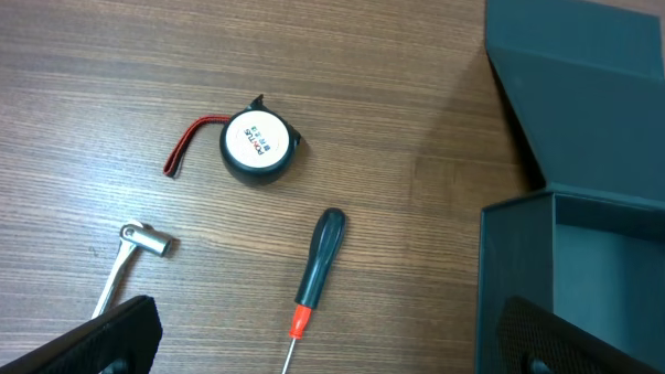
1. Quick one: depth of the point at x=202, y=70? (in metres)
approx. 0.300 m
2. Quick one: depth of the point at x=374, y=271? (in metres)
approx. 0.286 m
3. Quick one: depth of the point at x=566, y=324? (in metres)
approx. 0.074 m
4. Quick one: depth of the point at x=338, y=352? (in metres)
approx. 0.269 m
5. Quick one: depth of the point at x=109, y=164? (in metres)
approx. 0.273 m
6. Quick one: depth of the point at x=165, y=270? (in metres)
approx. 0.263 m
